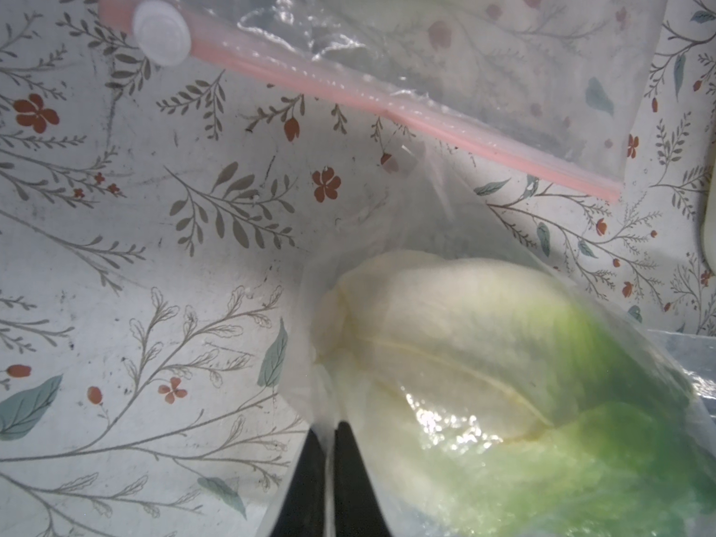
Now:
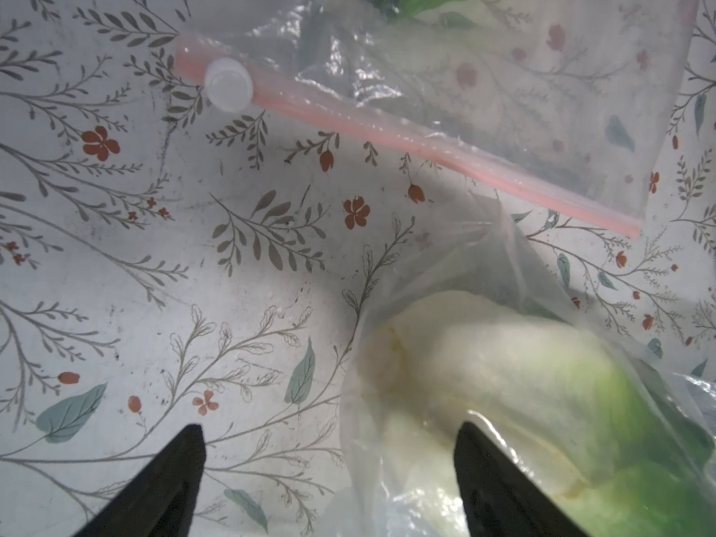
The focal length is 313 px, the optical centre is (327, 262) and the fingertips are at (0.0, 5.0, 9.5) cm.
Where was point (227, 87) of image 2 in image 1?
[160, 35]
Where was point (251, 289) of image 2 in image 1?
[215, 269]
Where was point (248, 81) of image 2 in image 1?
[184, 29]
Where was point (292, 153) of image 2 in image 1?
[254, 122]
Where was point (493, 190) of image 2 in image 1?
[469, 155]
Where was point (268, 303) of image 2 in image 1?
[235, 283]
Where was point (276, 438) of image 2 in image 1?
[251, 423]
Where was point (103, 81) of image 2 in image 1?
[34, 42]
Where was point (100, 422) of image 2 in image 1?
[58, 415]
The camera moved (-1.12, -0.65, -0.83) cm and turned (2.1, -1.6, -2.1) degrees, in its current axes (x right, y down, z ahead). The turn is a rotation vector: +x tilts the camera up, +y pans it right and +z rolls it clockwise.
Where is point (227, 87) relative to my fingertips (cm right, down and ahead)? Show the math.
Same point in image 1: (160, 35)
Lens distortion: small
Corrected for the turn = (160, 35) rotated by (-2.1, 1.6, 2.1) degrees = (183, 49)
Shift in x = 183 - 227 = -44 px
Pixels from centre = 183 - 327 = -144 px
Depth = (focal length * move right - pixels from centre * move ahead) / shift = (313 * (-1.12) - (-144) * (-0.83)) / (-44) = (-350.56 - 119.52) / (-44) = -470.08 / (-44) = 10.7 cm
Right of the camera ~ -3.4 cm
Down from the camera ~ -5.6 cm
Offset = (right, down, depth) - fingertips = (-3.4, -5.6, 10.7) - (0.0, 5.0, 9.5) = (-3.4, -10.6, 1.2) cm
Between the fingers? no
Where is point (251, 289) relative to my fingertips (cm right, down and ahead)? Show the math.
Same point in image 1: (215, 269)
Lens distortion: small
Corrected for the turn = (215, 269) rotated by (-2.1, 1.6, 2.1) degrees = (224, 276)
Shift in x = 224 - 251 = -27 px
Pixels from centre = 224 - 327 = -103 px
Depth = (focal length * move right - pixels from centre * move ahead) / shift = (313 * (-1.12) - (-103) * (-0.83)) / (-27) = (-350.56 - 85.49) / (-27) = -436.05 / (-27) = 16.2 cm
Right of the camera = (x - centre x) * depth / focal length = (251 - 327) * 16.2 / 313 = -3.9 cm
Down from the camera = (y - centre y) * depth / focal length = (289 - 262) * 16.2 / 313 = 1.4 cm
Offset = (right, down, depth) - fingertips = (-3.9, 1.4, 16.2) - (0.0, 5.0, 9.5) = (-3.9, -3.6, 6.7) cm
Between the fingers? no
